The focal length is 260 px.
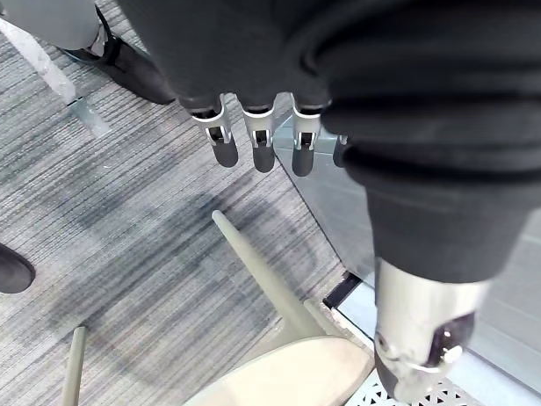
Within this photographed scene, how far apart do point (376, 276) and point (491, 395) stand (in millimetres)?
590

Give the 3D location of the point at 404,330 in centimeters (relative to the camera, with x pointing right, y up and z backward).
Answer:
(3.9, -3.7, -7.6)

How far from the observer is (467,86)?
41 mm

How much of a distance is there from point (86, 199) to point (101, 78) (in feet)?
0.743

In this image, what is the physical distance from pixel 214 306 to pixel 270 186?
33.3cm

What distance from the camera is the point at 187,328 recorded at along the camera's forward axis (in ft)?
2.156

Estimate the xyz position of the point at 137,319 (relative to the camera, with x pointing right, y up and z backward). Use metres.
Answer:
(-0.301, -0.265, -0.609)

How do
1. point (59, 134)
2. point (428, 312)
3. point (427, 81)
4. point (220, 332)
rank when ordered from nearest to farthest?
1. point (427, 81)
2. point (428, 312)
3. point (59, 134)
4. point (220, 332)

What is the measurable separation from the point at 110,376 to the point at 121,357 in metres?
0.053

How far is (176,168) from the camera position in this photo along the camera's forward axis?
575 mm

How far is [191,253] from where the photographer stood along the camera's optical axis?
62.3 centimetres

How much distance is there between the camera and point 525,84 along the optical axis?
39 millimetres

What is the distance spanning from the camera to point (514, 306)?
0.280 metres

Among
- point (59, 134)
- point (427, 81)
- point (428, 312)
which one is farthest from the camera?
point (59, 134)

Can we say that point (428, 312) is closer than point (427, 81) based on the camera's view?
No

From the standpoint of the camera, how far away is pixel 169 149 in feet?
1.843

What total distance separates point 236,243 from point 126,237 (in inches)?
10.24

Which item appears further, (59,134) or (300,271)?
(300,271)

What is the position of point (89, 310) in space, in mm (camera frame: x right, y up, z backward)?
(-383, -228, -571)

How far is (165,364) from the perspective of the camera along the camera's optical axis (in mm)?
655

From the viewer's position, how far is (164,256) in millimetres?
604

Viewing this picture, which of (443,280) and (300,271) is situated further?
(300,271)

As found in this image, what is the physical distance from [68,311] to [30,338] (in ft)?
0.283
